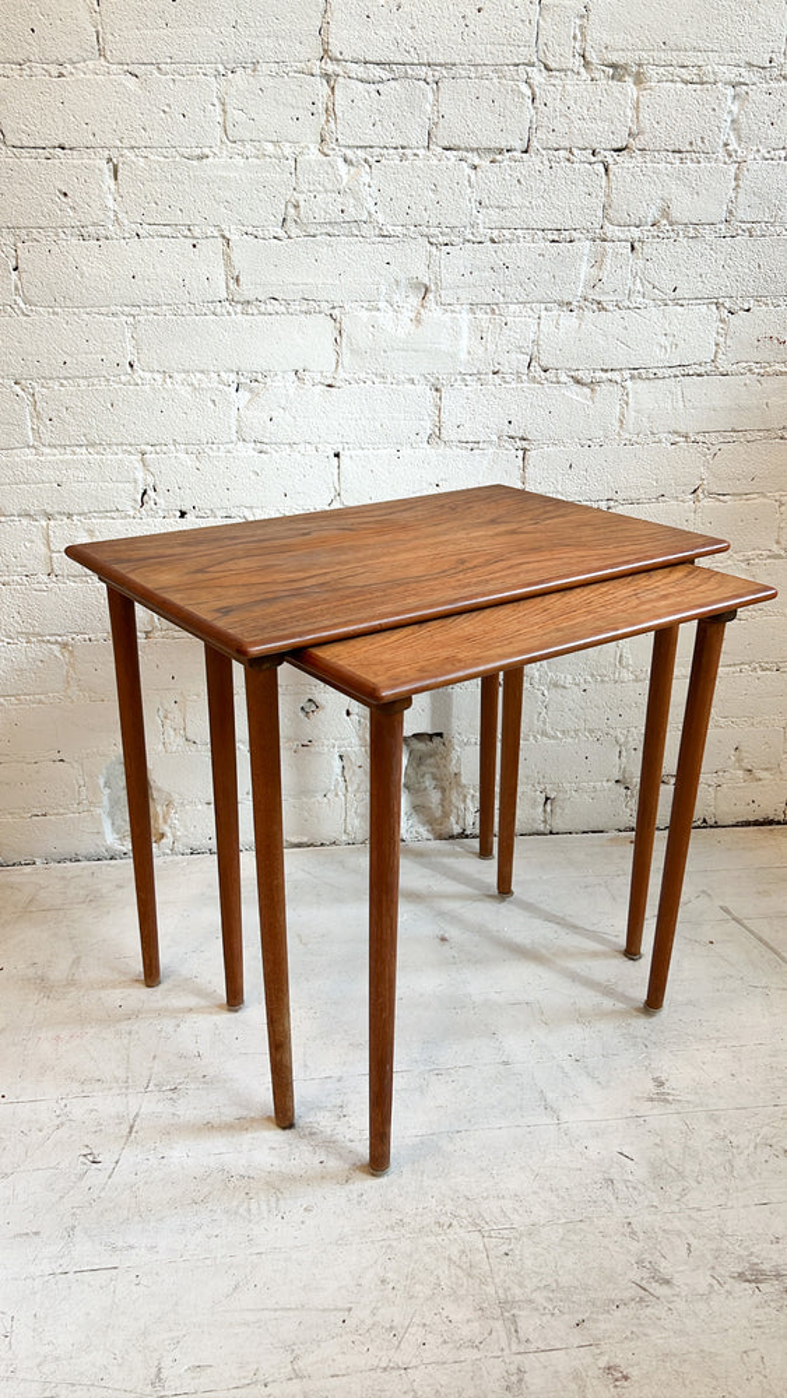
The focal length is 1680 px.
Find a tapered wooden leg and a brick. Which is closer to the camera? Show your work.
Tapered wooden leg: pixel (271, 880), depth ≈ 138.4 cm
Brick: pixel (123, 271), depth ≈ 168.2 cm
Comparison: 138.4 < 168.2
Closer to the camera: tapered wooden leg
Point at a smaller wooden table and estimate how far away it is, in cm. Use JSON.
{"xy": [508, 653], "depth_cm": 126.8}
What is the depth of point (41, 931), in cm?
175.7
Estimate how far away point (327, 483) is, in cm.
180.3
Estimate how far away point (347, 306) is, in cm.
173.9
